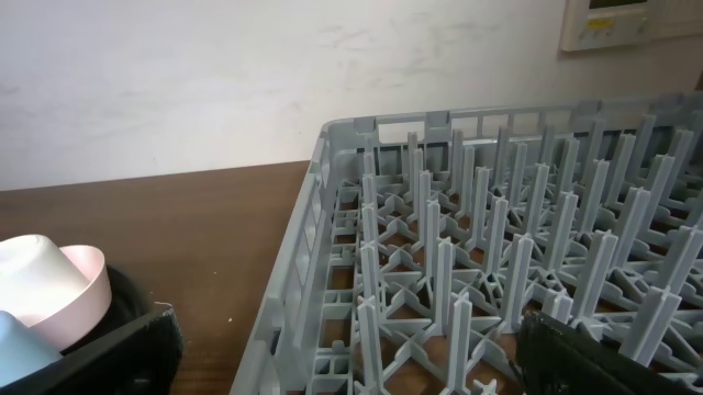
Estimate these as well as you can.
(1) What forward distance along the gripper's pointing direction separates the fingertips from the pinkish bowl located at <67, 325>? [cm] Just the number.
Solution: 14.7
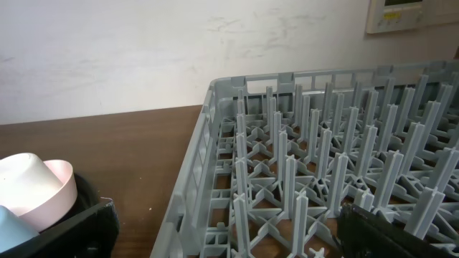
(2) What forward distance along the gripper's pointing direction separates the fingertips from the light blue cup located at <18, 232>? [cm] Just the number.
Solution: 9.3
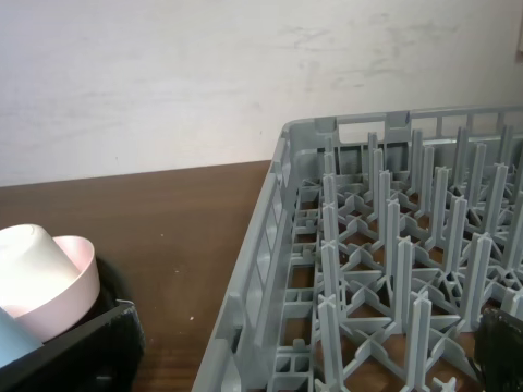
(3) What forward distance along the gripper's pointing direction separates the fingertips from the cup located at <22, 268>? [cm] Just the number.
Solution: 17.0
